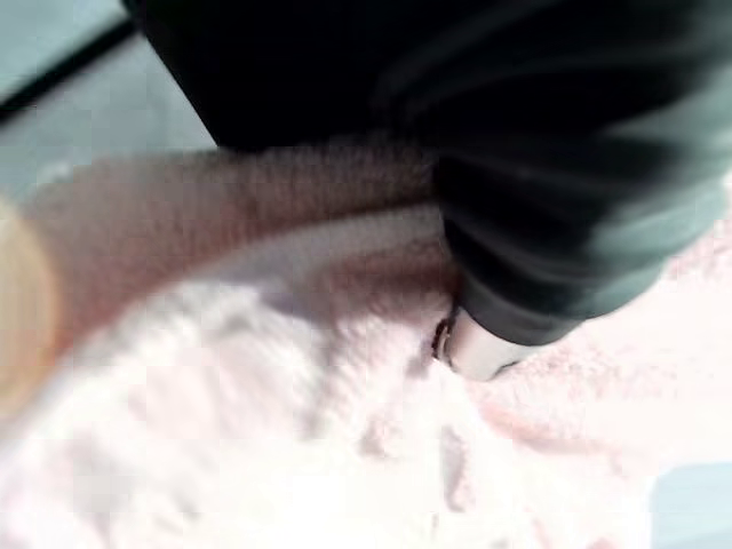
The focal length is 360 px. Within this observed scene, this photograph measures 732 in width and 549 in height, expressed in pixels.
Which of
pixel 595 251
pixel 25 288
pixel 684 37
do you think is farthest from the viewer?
pixel 25 288

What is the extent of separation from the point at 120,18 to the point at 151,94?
0.104 ft

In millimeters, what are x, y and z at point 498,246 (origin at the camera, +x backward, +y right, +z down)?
(-74, 26, -10)

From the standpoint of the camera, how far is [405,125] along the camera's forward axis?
8.0cm

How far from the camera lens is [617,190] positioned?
0.173 feet

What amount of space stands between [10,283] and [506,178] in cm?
20.3

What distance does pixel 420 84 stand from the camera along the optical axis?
55 millimetres

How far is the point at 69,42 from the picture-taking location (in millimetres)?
162

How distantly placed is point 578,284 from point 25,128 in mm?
244

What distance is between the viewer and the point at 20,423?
15.1 centimetres

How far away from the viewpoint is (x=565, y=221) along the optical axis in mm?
58

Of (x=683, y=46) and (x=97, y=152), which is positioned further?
(x=97, y=152)

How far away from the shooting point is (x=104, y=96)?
0.573 ft

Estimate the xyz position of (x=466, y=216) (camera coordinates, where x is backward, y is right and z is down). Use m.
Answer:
(-0.079, 0.020, -0.017)

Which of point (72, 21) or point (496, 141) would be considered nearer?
point (496, 141)

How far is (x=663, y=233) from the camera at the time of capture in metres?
0.06

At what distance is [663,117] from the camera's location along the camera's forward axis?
0.04 m

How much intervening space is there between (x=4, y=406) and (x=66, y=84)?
15.0 cm

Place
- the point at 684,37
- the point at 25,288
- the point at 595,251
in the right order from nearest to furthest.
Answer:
the point at 684,37, the point at 595,251, the point at 25,288

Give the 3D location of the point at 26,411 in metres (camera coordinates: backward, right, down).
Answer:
(-0.152, -0.148, 0.050)

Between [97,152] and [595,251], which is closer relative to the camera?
[595,251]

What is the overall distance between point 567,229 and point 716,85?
0.078 feet

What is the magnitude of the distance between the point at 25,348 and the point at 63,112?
0.11 meters
